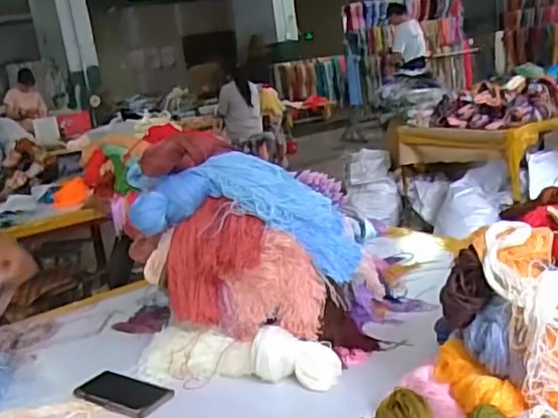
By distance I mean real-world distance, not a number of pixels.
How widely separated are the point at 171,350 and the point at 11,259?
0.385 m

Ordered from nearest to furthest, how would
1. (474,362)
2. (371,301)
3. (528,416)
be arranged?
1. (528,416)
2. (474,362)
3. (371,301)

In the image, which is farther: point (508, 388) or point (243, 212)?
point (243, 212)

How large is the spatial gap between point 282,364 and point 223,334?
139 millimetres

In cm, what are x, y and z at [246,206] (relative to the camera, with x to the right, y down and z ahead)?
(-5.5, -0.4, 103.4)

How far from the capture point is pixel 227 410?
90.2 cm

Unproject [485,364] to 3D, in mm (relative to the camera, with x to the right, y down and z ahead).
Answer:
(240, 181, 728)

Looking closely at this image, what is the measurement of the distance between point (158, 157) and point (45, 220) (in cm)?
135.1

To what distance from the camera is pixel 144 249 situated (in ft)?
3.894

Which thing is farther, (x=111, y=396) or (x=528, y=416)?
(x=111, y=396)

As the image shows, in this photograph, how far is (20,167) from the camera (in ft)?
8.794

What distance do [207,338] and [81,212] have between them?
149.9 centimetres

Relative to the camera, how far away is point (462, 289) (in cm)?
74.4

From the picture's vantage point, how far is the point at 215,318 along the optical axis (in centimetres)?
102.6

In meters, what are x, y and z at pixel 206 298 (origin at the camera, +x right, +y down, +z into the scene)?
(-0.121, 0.151, 1.021)

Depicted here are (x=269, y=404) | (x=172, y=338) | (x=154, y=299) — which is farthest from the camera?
(x=154, y=299)

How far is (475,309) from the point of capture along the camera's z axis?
740 mm

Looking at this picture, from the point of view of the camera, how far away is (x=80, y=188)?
243.7cm

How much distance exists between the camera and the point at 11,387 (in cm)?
99.4

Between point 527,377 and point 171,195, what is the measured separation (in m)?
0.631

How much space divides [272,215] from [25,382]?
509mm

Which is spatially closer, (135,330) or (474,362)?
(474,362)

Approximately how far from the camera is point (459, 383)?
29.70 inches
